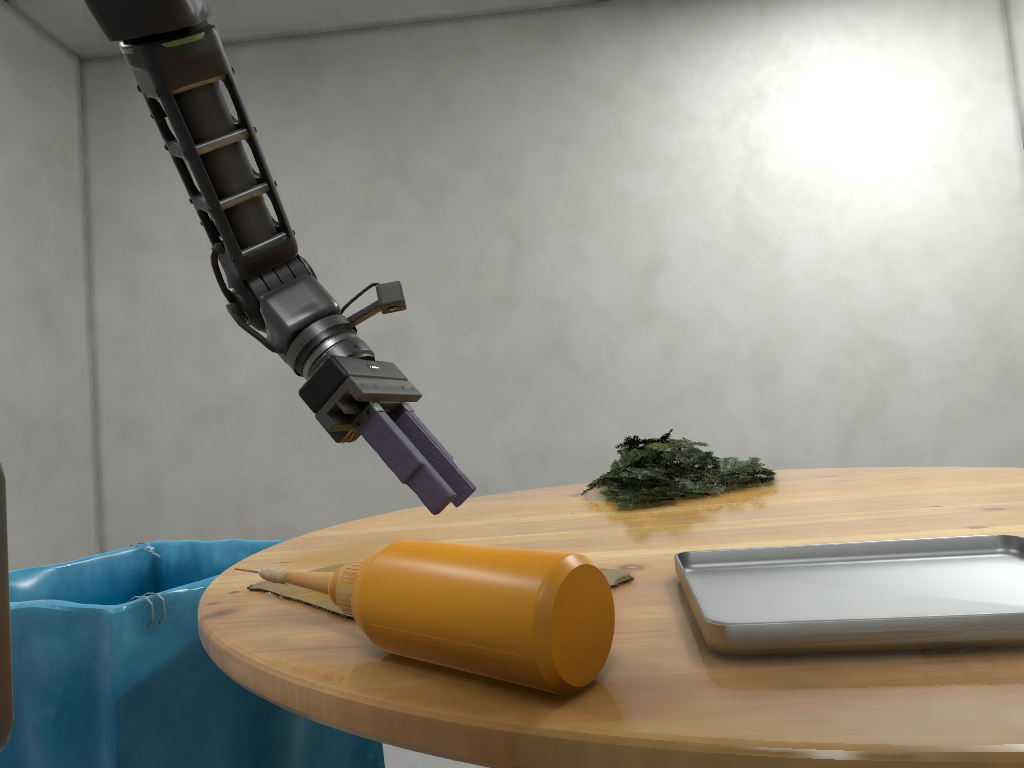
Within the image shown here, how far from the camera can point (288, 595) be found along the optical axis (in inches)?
22.85

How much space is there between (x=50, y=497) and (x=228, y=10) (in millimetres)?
2337

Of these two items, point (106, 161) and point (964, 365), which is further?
point (106, 161)

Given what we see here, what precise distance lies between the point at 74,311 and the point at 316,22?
5.918ft

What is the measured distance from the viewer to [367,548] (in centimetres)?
81.1

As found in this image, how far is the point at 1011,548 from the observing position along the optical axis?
514mm

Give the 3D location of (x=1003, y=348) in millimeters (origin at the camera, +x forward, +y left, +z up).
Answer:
(3062, -2248, 162)

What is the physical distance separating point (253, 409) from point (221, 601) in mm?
2811

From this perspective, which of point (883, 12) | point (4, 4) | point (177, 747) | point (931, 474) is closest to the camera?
point (177, 747)

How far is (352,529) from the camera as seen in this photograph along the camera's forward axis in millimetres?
993

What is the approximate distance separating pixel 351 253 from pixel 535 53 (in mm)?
1321

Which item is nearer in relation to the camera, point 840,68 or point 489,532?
point 489,532

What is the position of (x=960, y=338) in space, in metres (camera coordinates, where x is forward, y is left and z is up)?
(3.074, -2.059, 0.209)

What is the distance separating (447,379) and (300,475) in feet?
2.748

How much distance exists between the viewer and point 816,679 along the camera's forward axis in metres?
0.322

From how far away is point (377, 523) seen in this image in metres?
1.039

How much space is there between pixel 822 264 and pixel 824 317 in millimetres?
249

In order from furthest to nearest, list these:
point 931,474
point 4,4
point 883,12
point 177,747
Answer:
1. point 883,12
2. point 4,4
3. point 931,474
4. point 177,747

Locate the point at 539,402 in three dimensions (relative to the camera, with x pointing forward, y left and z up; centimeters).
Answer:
(315.5, -13.0, -8.7)

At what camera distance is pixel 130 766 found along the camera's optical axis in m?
0.761

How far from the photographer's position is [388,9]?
318.1 centimetres

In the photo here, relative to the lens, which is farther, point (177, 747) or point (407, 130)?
point (407, 130)

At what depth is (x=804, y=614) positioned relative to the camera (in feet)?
1.352
